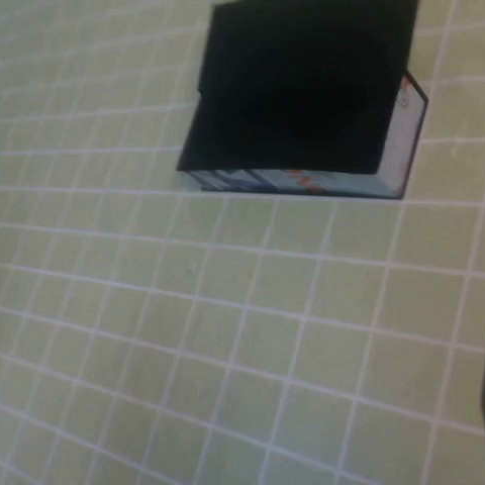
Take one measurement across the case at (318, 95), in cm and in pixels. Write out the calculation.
Actual size ≈ 16.4 cm
Opposite edges: (198, 90), (427, 100)
Size in the image = √((427 − 198)² + (100 − 90)²) = 229 px
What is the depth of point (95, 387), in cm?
47.4
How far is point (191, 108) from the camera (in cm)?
52.2
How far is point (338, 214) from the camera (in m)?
0.403
